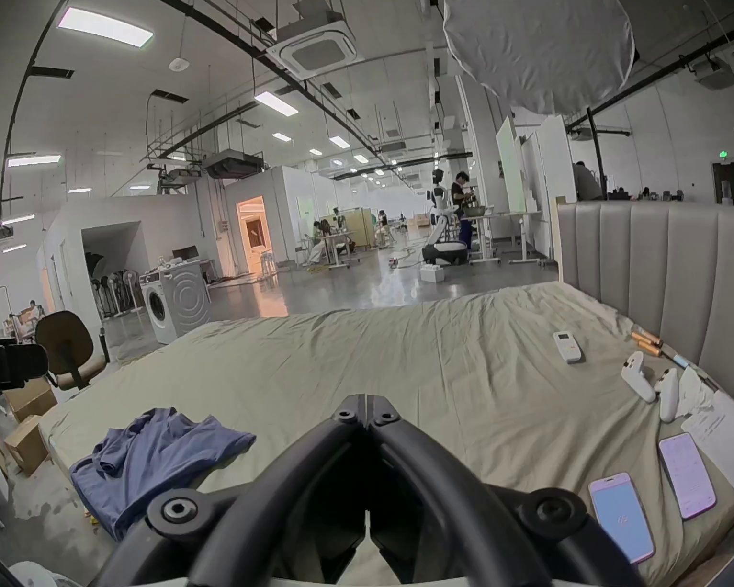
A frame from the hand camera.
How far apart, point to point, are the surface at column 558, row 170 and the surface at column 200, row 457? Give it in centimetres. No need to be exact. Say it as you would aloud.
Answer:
Three hundred thirty-nine centimetres.
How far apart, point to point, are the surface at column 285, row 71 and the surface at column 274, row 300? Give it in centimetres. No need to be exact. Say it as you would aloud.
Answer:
Three hundred ninety-seven centimetres.
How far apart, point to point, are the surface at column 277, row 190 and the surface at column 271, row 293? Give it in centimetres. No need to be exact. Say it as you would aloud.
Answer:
Three hundred seventy-four centimetres.
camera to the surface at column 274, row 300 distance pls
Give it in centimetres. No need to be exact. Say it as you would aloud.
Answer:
Four hundred eight centimetres.
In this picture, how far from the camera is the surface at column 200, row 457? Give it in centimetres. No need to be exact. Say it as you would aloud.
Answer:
Forty centimetres.
